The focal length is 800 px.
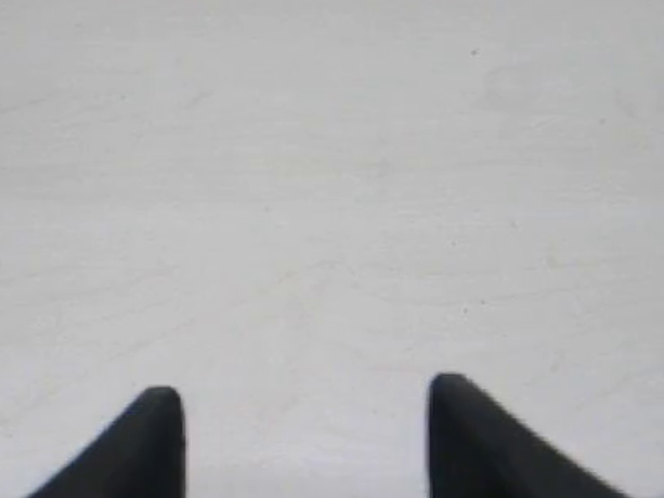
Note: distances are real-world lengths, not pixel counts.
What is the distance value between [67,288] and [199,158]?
5.4cm

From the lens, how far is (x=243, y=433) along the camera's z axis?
20.6cm

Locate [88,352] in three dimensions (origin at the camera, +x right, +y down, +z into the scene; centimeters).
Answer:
(-6.4, 2.7, 20.8)

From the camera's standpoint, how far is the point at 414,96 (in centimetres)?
25.1

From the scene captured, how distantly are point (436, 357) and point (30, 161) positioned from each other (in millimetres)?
127

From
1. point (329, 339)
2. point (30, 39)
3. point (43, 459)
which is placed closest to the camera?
point (43, 459)

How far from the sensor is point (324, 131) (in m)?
0.242

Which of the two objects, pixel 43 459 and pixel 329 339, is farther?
pixel 329 339

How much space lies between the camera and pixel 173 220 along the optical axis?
0.225 metres

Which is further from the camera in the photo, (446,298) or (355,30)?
(355,30)

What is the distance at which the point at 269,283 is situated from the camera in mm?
222

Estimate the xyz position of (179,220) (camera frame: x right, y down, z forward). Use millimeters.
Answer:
(-43, -8, 225)

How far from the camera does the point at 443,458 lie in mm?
109

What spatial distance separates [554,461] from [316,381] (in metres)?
0.126

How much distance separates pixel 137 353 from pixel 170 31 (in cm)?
10.4

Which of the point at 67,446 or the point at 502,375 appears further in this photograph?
the point at 502,375

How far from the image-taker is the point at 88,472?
3.44 inches

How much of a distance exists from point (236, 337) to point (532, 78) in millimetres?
126

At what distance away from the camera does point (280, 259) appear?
22.5 centimetres

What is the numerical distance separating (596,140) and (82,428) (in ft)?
0.565

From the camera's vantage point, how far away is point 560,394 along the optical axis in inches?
8.69

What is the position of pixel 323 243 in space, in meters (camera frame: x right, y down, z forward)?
(-0.003, -0.002, 0.228)

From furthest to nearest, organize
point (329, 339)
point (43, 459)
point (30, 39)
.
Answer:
point (30, 39), point (329, 339), point (43, 459)
